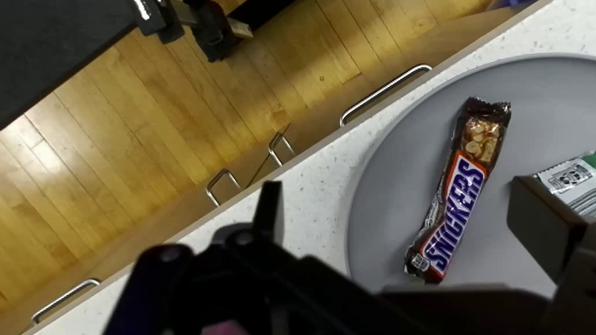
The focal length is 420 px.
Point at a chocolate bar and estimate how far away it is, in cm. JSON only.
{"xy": [483, 118], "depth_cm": 27.1}
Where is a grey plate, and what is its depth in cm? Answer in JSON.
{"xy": [591, 105], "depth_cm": 28.4}
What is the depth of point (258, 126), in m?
1.200
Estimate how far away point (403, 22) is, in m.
1.114
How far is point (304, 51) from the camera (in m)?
1.145
